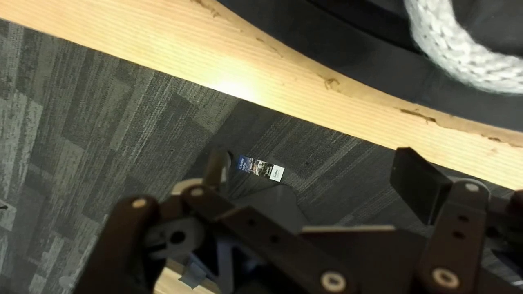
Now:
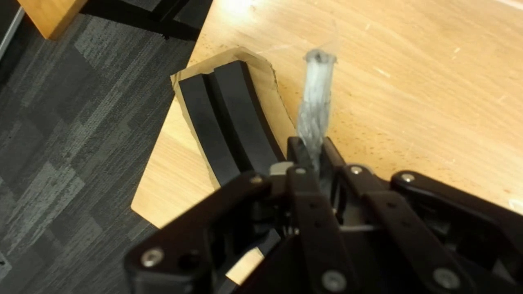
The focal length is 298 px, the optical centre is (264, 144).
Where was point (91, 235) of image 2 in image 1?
[74, 158]
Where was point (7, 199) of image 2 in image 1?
out of view
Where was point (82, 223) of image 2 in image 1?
[60, 149]
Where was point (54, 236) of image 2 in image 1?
[39, 168]
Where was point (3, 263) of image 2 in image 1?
[7, 207]
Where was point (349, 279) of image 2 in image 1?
on the gripper
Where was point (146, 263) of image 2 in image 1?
on the gripper
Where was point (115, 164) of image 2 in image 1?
[63, 77]
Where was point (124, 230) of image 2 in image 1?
[103, 143]
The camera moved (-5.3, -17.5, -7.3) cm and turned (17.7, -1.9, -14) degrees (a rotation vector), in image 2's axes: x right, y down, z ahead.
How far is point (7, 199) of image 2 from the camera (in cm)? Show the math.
In image 1: out of view, so can't triangulate
Estimated depth ≈ 173.8 cm
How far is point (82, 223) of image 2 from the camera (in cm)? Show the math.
In image 1: (60, 149)
Lens distortion: small
Corrected for the turn = (60, 149) rotated by (-17.7, 1.9, 14) degrees = (62, 192)
Disparity in y = 192 − 223 = -31 px
Pixels from centre = 192 − 144 = 48 px
Depth = (focal length × move down − pixels from centre × move ahead) ÷ disparity = (298 × (-17.5) − 48 × (-7.3)) ÷ (-31) = (-5215 − (-350.4)) ÷ (-31) = -4864.6 ÷ (-31) = 156.9 cm
